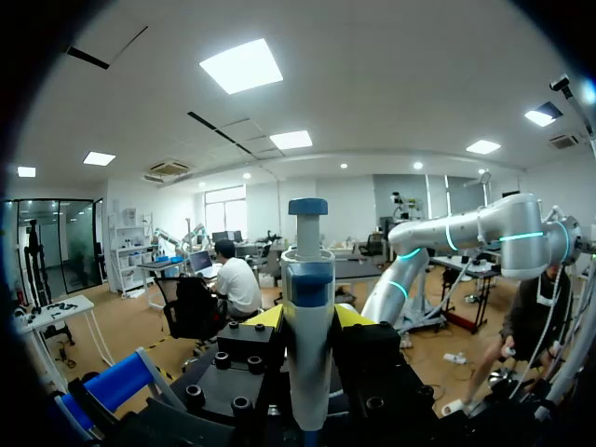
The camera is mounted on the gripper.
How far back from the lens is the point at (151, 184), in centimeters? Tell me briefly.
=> The camera is 391 cm from the point at (151, 184).
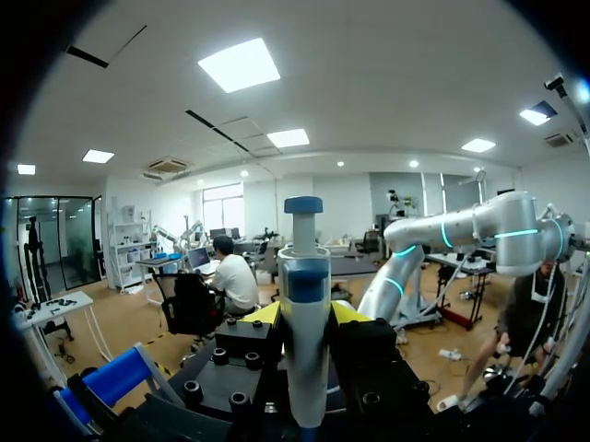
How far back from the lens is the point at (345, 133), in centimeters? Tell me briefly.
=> The camera is 286 cm from the point at (345, 133).
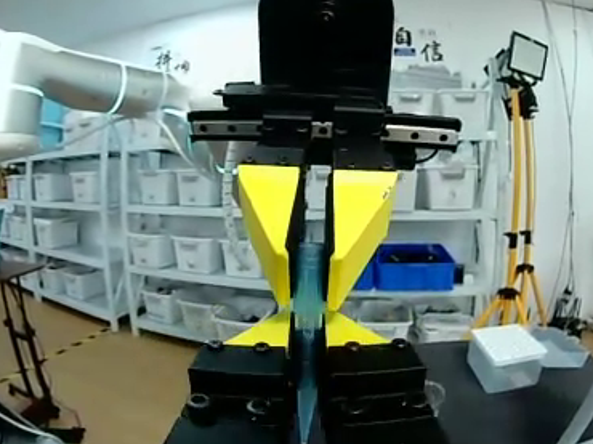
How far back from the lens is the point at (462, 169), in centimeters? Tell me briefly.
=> The camera is 154 cm from the point at (462, 169).
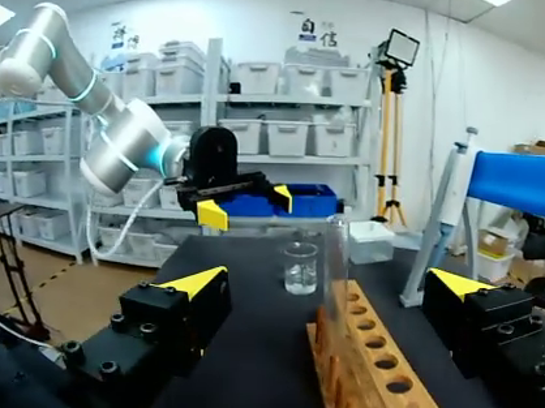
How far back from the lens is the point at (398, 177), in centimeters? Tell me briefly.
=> The camera is 240 cm from the point at (398, 177).
